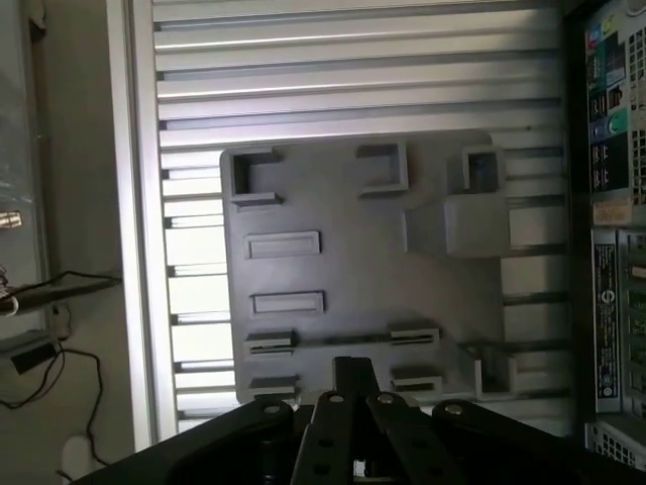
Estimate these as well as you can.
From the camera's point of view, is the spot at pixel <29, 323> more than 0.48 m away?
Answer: Yes
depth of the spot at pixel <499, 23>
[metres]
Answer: About 0.319 m
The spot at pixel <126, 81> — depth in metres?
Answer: About 0.323 m
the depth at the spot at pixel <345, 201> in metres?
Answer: About 0.313 m
